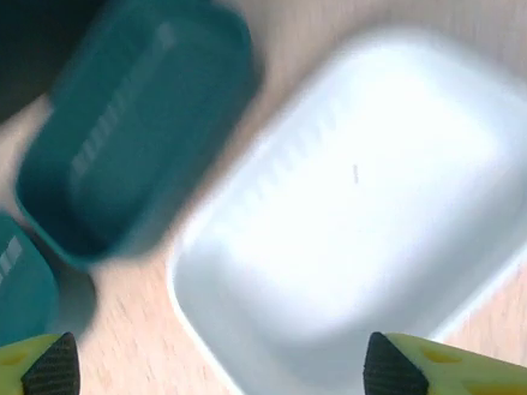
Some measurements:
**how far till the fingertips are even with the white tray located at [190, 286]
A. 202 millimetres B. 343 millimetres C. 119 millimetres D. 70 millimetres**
A

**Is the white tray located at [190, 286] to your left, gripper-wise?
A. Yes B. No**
A

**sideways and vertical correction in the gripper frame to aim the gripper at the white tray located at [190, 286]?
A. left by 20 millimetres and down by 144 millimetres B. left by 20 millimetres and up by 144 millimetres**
A

